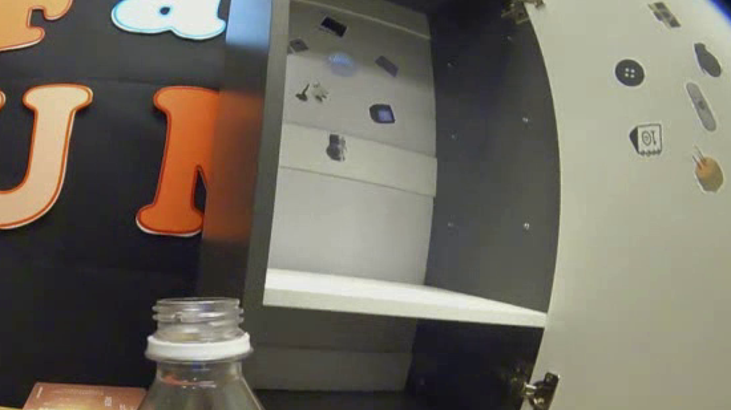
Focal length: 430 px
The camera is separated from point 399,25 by 77.8 centimetres.
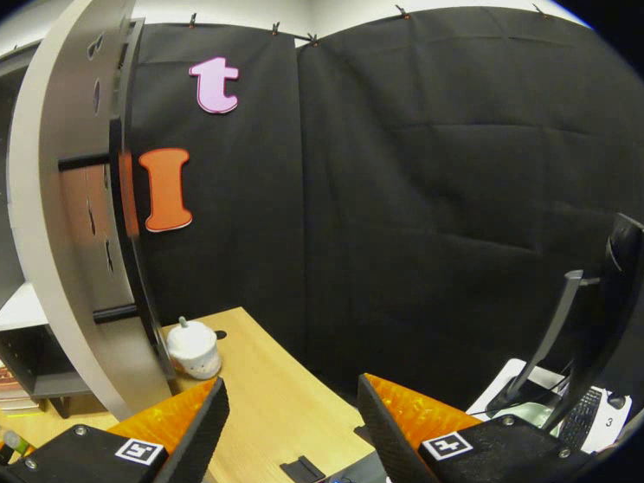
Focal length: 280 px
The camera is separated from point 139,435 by 5.7 centimetres.
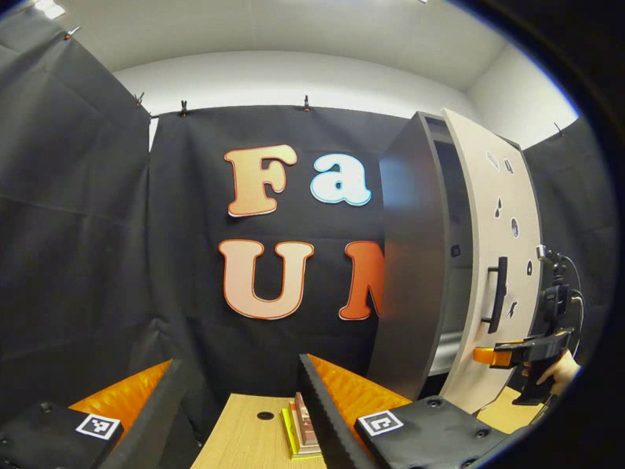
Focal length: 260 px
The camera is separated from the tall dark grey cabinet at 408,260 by 62.0 centimetres.
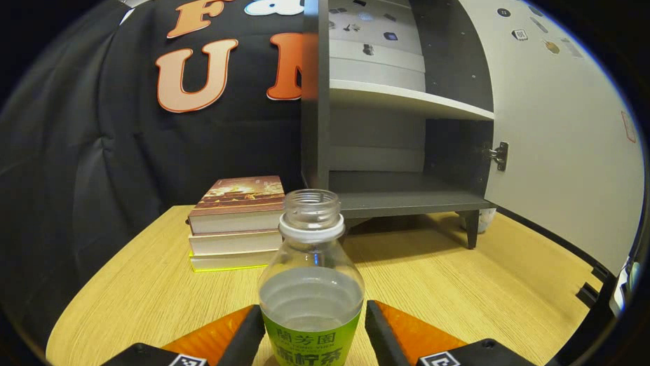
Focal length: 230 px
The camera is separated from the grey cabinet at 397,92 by 29.7 centimetres.
